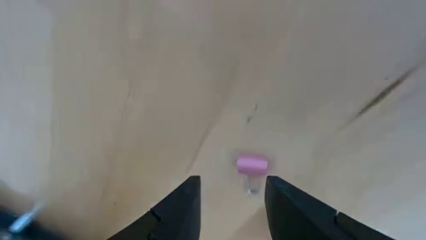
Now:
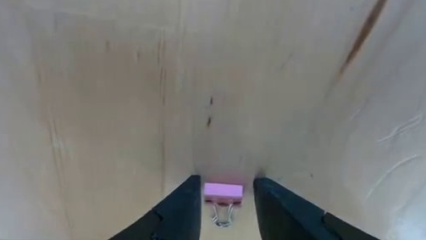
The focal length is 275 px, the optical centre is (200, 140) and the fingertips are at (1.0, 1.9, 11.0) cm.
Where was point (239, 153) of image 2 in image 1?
[268, 141]
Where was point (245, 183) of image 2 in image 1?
[270, 160]
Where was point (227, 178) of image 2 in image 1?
[257, 153]
